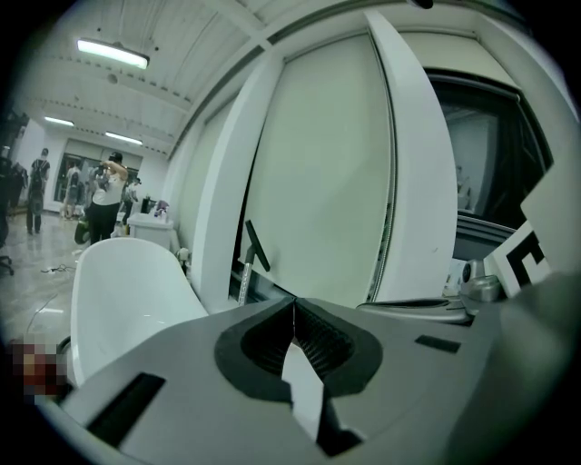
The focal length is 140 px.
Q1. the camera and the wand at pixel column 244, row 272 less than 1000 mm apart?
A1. Yes.

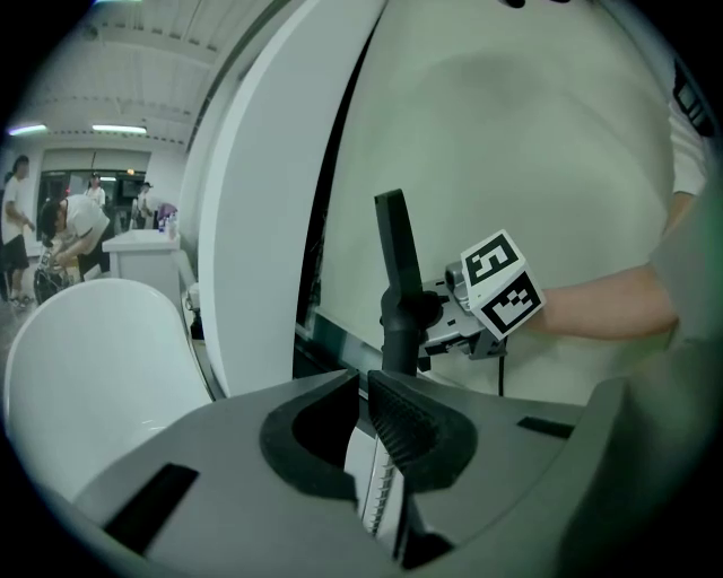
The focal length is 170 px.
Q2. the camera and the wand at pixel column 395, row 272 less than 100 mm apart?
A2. No.

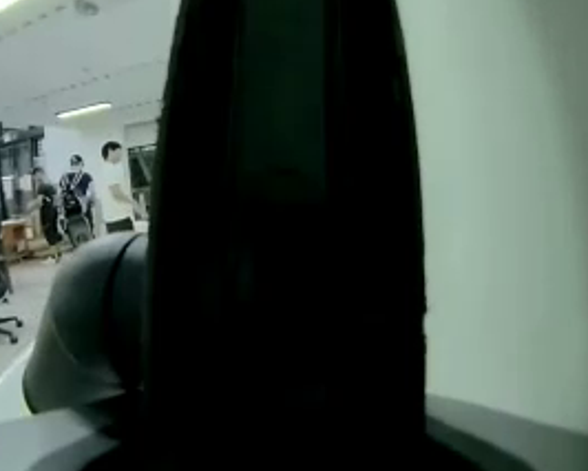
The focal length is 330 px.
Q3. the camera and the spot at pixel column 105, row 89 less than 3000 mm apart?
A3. No.

